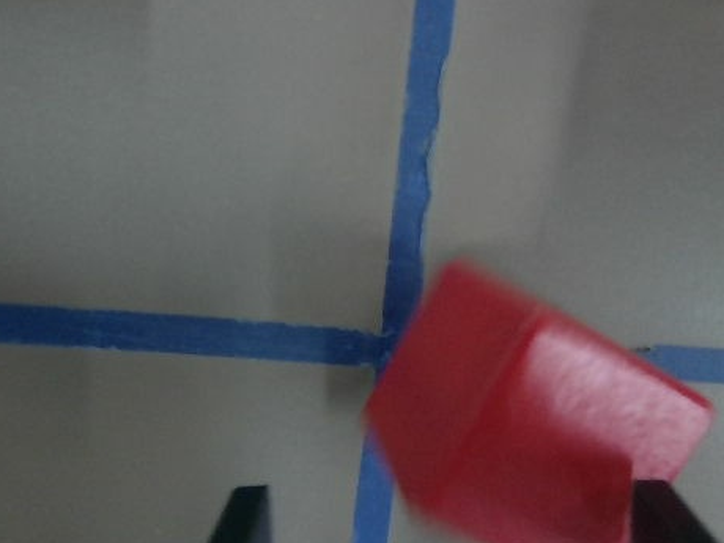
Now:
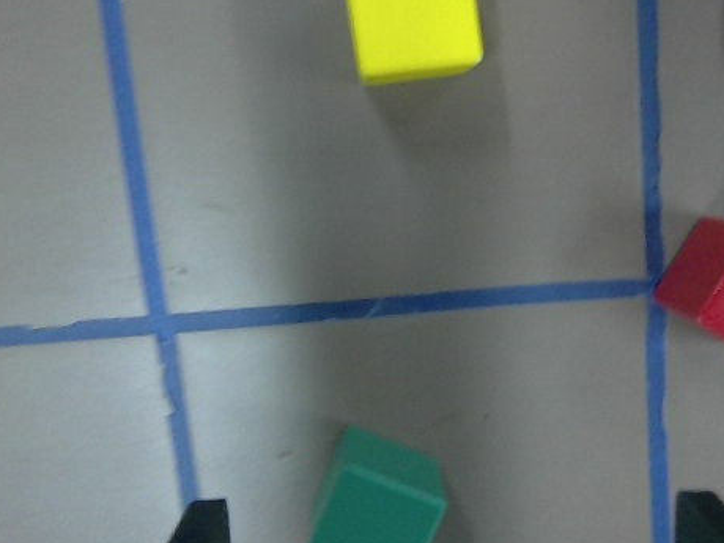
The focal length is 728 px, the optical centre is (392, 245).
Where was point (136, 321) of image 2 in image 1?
out of view
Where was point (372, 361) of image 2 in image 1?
out of view
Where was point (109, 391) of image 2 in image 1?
out of view
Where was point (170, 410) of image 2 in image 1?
out of view
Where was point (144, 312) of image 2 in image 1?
out of view
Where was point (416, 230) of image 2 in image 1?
out of view
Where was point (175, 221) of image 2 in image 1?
out of view
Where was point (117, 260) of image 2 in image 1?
out of view
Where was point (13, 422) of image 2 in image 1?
out of view
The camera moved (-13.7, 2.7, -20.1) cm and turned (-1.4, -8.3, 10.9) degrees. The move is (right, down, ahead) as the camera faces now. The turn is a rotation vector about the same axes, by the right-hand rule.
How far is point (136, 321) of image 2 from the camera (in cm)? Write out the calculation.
Match in image 1: out of view, so can't triangulate
Estimated depth: about 36.7 cm
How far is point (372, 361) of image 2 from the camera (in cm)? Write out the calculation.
Match in image 1: out of view, so can't triangulate
Estimated depth: about 37.3 cm
